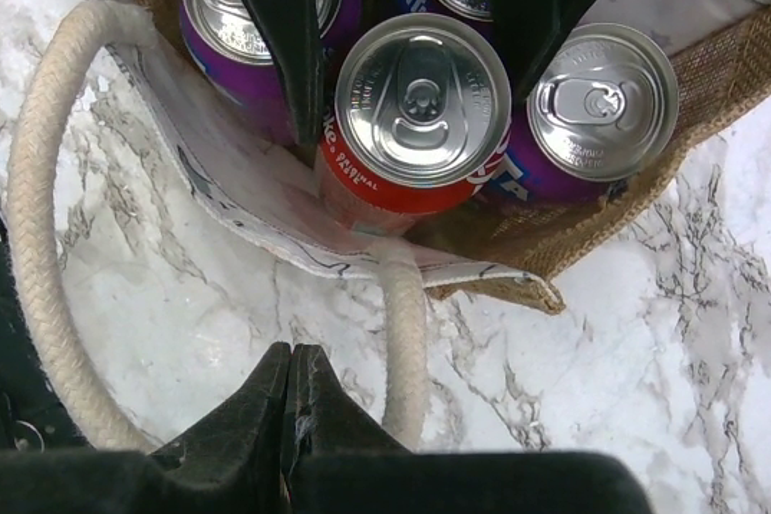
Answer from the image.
(1) How far left or right should I steer the arm to line up with the canvas bag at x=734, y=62? A rough figure will do. Reply in plain English.
Solution: It's 0.14 m right.
(2) Lateral offset direction of the purple beverage can at x=596, y=119 relative to the TCP: left or right? Reply in plain English.
Solution: Easy: right.
(3) Looking at this photo, what's the depth of the purple beverage can at x=596, y=119? A rough figure will do. Reply in plain English.
Solution: Roughly 0.19 m from the viewpoint.
(4) Find the distance between the canvas bag and the camera. A rough figure will do. Reply in plain English.
Solution: It's 0.18 m away.
